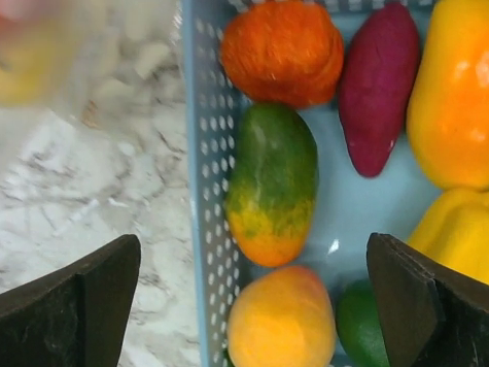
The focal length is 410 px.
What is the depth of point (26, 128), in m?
0.367
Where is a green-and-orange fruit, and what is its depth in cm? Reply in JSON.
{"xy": [270, 179], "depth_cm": 26.3}
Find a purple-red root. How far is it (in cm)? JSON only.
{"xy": [378, 87], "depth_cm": 24.9}
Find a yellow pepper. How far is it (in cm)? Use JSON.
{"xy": [476, 236], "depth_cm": 22.7}
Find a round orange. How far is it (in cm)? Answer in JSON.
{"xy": [280, 327], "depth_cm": 26.8}
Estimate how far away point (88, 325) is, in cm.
10.4
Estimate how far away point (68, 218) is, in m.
0.376
